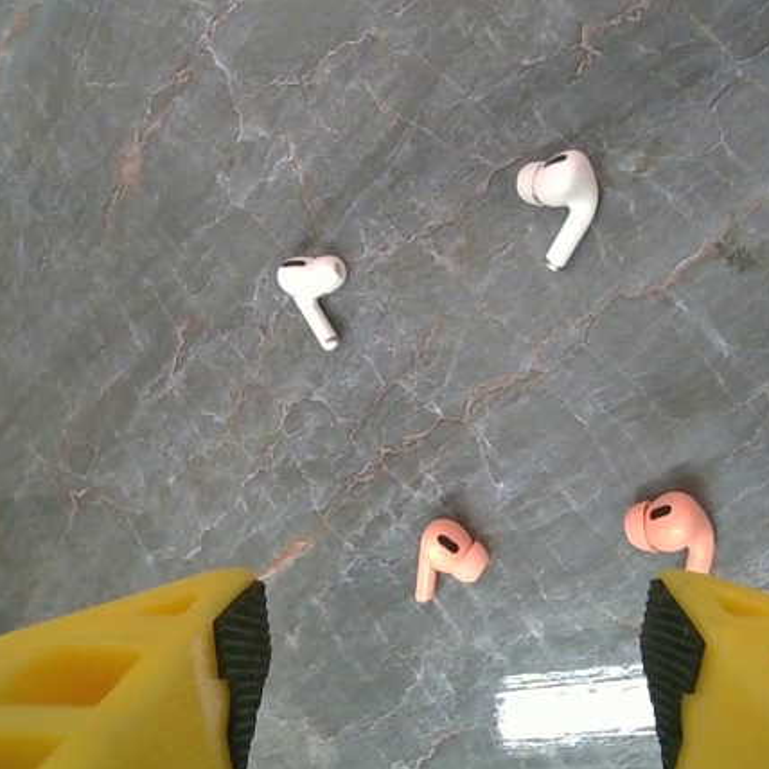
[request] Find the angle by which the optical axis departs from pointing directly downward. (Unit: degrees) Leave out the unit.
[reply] 34
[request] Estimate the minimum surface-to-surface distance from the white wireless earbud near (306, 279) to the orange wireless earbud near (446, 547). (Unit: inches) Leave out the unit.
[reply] 2.6
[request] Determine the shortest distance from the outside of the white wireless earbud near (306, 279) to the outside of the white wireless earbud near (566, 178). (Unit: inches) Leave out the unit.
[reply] 2.7
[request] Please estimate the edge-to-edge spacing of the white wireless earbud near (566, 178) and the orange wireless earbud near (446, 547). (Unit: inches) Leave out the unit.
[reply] 3.3
